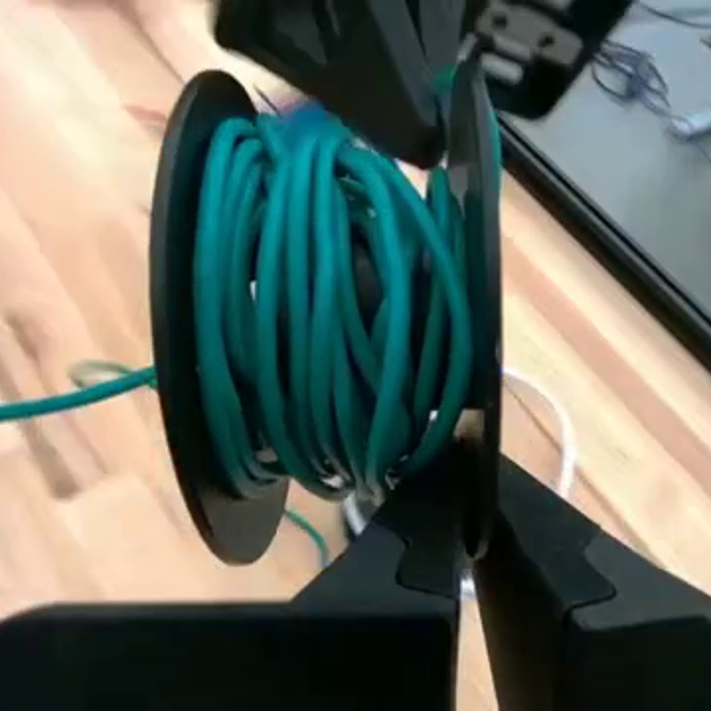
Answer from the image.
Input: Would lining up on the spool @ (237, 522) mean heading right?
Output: No
